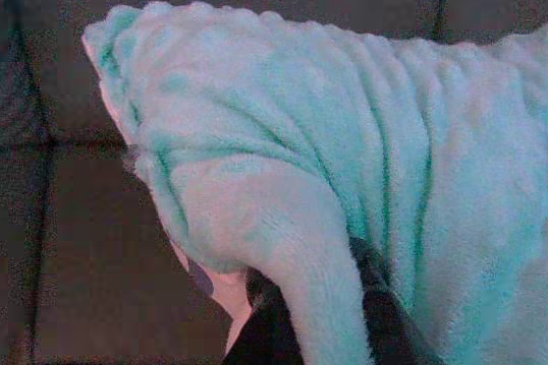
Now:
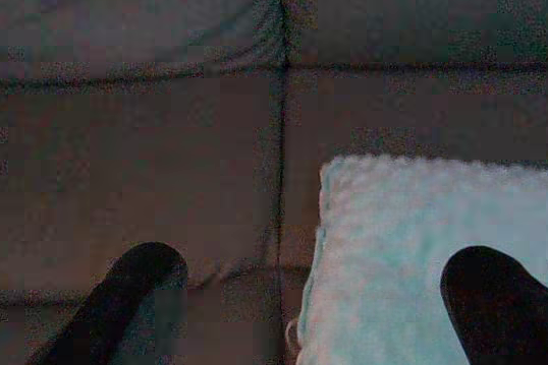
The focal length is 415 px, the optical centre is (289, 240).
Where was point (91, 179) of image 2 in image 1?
out of view
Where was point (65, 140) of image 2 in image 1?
out of view
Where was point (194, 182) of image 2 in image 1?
out of view
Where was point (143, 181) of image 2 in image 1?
out of view
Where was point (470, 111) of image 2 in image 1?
hidden
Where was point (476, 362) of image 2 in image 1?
on the gripper
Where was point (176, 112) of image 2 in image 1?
out of view
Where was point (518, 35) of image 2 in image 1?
hidden
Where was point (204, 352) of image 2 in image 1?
out of view
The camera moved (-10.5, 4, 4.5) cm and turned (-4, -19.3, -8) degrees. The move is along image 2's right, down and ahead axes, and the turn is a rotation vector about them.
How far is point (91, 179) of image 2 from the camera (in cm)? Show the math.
In image 1: out of view, so can't triangulate
Depth ≈ 41.3 cm
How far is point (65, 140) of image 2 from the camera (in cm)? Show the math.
In image 1: out of view, so can't triangulate
Depth ≈ 43.6 cm
